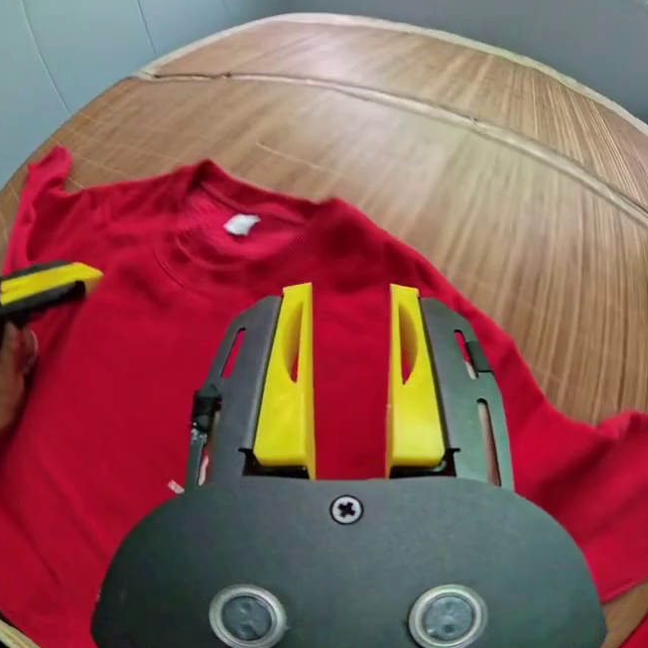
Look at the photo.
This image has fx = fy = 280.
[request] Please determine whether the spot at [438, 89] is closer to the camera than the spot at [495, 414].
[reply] nope
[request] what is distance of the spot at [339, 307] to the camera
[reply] roughly 205mm
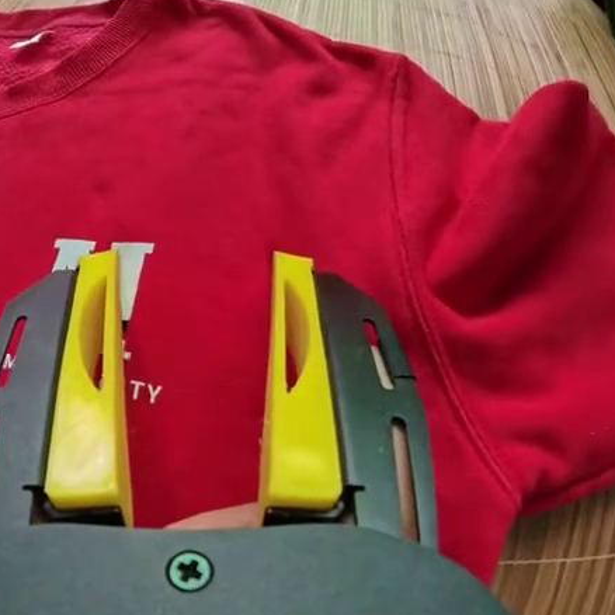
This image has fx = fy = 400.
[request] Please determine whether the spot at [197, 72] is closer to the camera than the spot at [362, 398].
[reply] nope
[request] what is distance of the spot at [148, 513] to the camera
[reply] roughly 121mm
